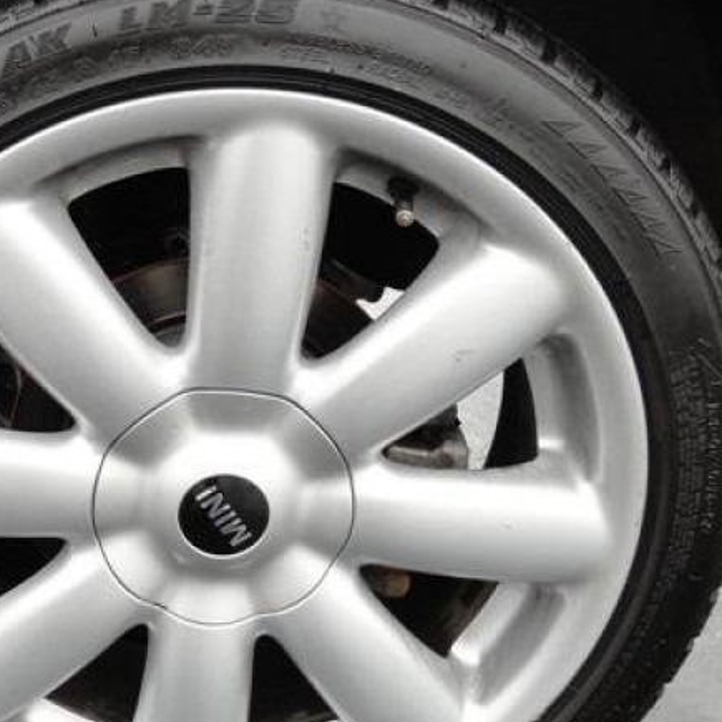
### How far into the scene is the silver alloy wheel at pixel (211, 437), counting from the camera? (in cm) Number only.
115.1

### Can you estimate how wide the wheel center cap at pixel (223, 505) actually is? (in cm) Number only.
14.8

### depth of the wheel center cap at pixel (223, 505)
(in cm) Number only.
115.0

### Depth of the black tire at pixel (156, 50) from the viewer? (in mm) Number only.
1084

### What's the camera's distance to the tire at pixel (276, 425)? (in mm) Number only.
1150

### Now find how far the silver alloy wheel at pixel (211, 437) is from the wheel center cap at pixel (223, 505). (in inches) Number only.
1.6

